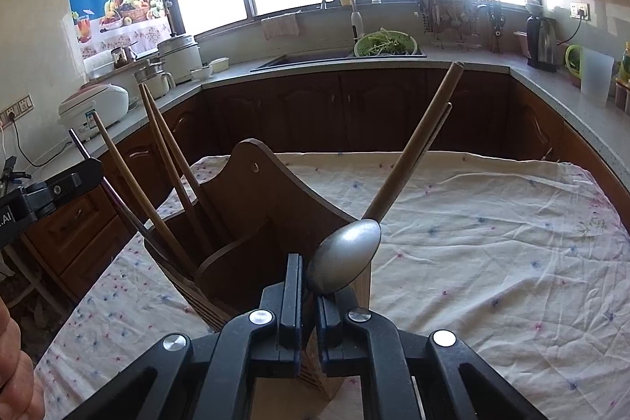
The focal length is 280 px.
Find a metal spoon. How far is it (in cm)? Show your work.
Position in the image: (344, 257)
Endpoints: (311, 287), (376, 222)
Size in the image = √((376 − 311)² + (287 − 222)²) = 92 px
True size ≈ 3.3 cm
Distance from the camera = focal length × true size ÷ size in the image = 280 × 3.3 ÷ 92 = 10.0 cm
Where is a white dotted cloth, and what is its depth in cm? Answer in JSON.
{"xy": [498, 241], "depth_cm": 26.8}
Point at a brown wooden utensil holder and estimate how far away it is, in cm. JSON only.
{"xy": [268, 232], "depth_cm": 17.8}
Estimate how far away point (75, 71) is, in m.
1.06
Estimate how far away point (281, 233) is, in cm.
17.8
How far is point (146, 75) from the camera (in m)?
1.22
